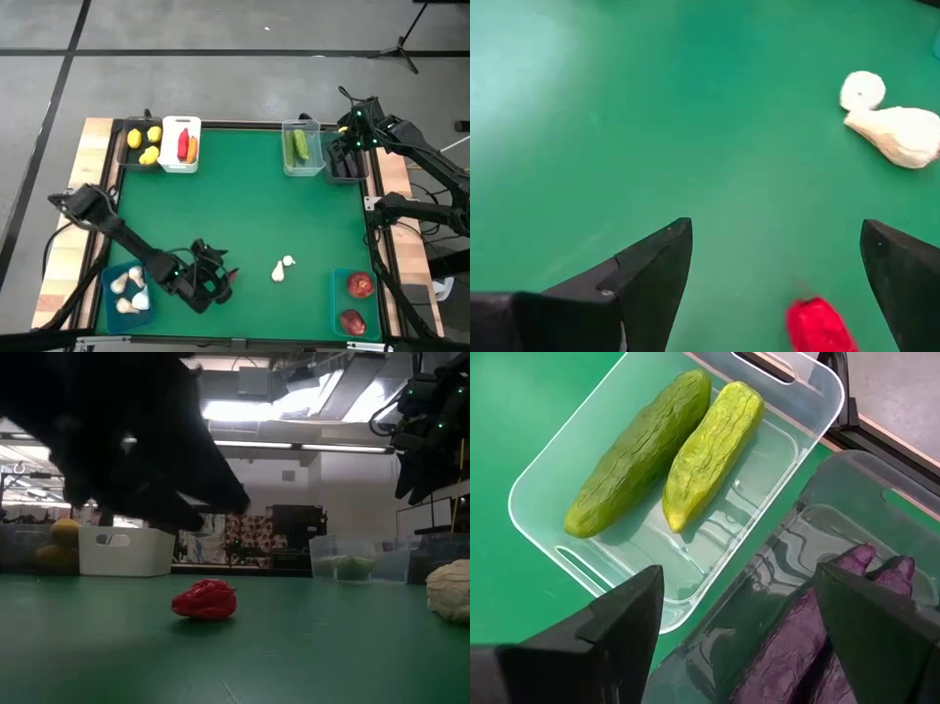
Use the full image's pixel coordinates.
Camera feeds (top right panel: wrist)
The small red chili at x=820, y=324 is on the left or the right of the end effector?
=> Looks like right.
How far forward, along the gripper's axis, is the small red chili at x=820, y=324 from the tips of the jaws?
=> Around 0.9 inches to go.
